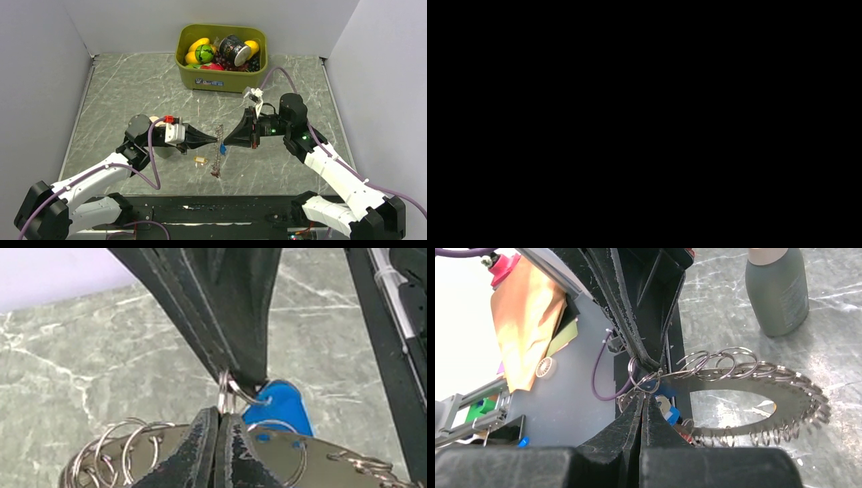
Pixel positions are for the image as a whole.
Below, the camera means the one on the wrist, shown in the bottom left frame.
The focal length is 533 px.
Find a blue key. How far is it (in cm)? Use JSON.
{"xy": [278, 403], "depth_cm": 16.9}
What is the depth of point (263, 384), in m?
0.17
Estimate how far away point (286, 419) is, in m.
0.17
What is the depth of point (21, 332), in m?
0.72
